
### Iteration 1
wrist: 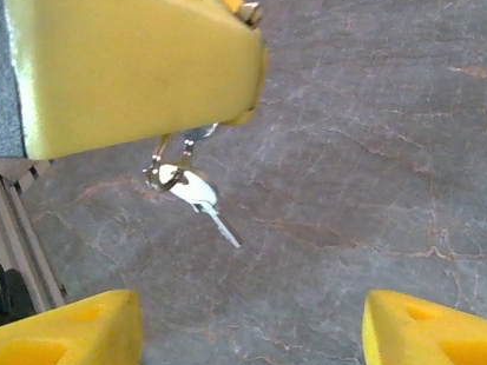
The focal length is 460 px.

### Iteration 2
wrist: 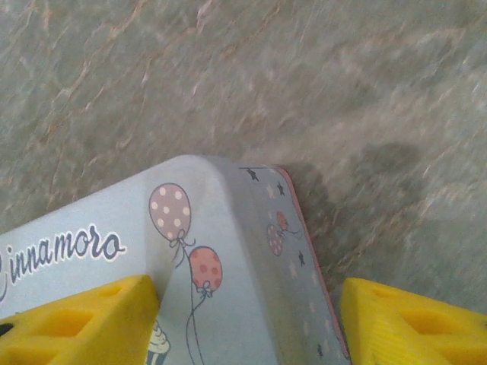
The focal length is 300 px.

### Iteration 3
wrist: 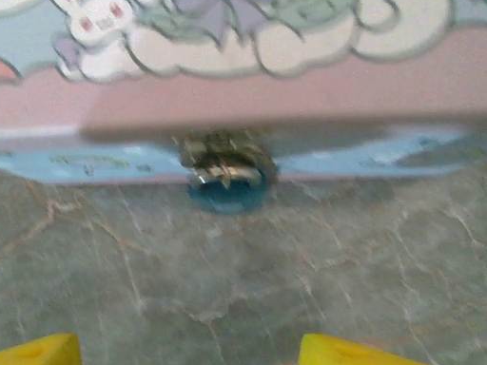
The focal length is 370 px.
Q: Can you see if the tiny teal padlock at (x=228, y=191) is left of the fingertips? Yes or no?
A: no

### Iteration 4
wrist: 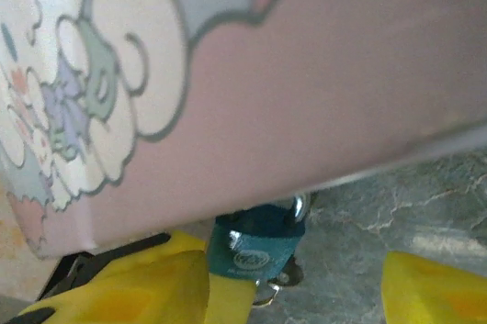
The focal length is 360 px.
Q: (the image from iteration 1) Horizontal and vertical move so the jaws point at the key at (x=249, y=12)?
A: 0.001 m left; 0.057 m up
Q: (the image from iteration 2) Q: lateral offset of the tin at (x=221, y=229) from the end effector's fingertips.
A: 0.007 m left
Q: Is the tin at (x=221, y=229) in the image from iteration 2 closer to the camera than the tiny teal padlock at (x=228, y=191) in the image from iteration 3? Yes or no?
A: yes
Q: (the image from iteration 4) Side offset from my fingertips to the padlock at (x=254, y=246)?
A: 0.012 m left
